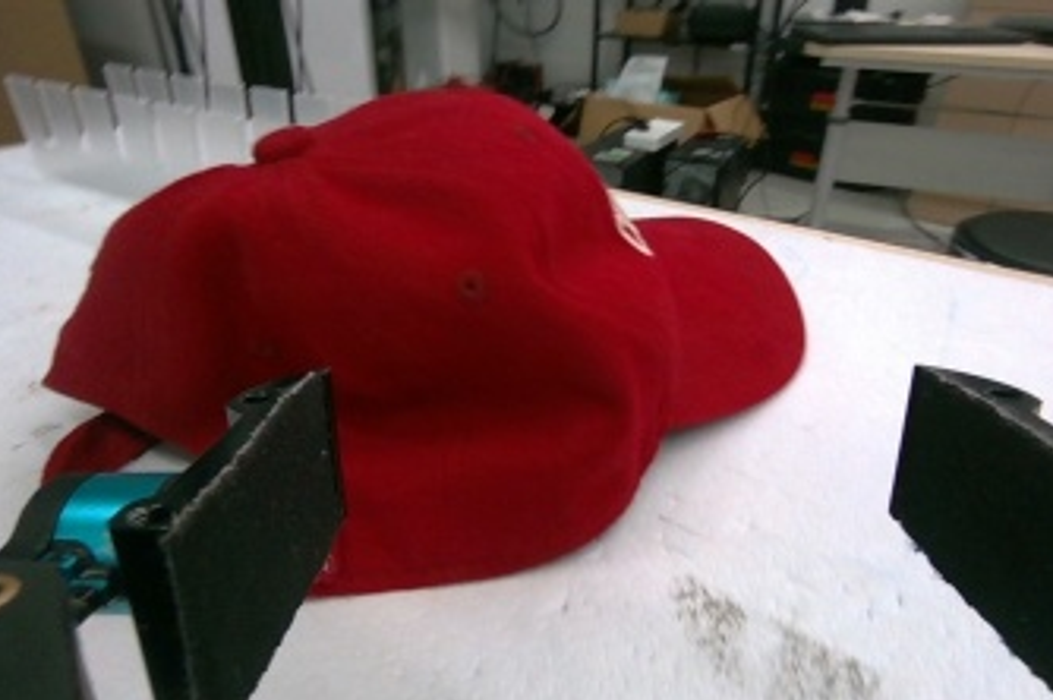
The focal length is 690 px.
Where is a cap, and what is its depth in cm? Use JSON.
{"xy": [417, 256], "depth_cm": 16.1}
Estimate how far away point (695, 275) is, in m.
0.279
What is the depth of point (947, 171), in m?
1.601
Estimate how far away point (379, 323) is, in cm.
16.4
